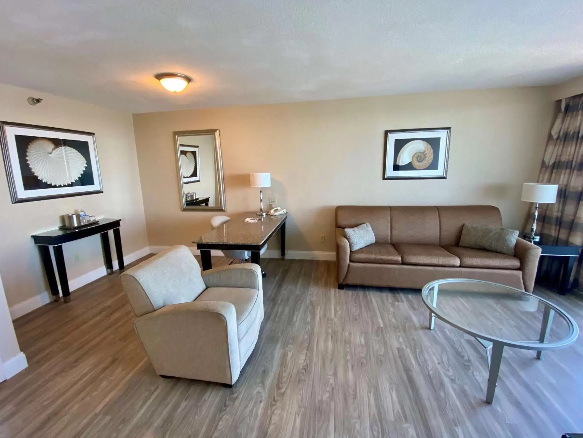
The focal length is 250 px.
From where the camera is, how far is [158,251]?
444 centimetres

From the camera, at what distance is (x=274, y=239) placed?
4.10m

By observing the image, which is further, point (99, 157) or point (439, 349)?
point (99, 157)

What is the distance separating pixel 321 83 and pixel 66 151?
10.3ft

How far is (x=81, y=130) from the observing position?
325 centimetres

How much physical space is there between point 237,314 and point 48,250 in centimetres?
253

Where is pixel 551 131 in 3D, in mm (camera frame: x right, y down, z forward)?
(3174, -1070, 3089)

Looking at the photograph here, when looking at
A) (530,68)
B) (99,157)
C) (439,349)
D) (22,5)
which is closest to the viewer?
(22,5)

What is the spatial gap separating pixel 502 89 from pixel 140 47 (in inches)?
158

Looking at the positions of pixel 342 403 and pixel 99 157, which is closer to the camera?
pixel 342 403

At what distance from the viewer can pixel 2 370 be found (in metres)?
1.85

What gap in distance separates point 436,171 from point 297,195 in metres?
1.96

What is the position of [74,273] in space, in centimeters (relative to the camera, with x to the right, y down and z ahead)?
(-274, 68, 322)

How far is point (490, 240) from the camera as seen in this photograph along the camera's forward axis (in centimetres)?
296

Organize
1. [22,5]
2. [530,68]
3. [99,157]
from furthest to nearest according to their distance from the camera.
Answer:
[99,157], [530,68], [22,5]

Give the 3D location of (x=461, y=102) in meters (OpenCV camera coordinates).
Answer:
(2.20, -1.51, 3.28)

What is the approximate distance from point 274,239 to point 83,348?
8.35 feet

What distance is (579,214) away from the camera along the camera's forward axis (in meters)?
2.75

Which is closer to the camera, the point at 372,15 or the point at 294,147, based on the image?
the point at 372,15

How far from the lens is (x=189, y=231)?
4.30 meters

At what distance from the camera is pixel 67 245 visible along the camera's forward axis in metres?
3.12

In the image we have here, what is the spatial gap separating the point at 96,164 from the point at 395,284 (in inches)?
165

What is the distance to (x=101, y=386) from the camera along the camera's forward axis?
1802mm
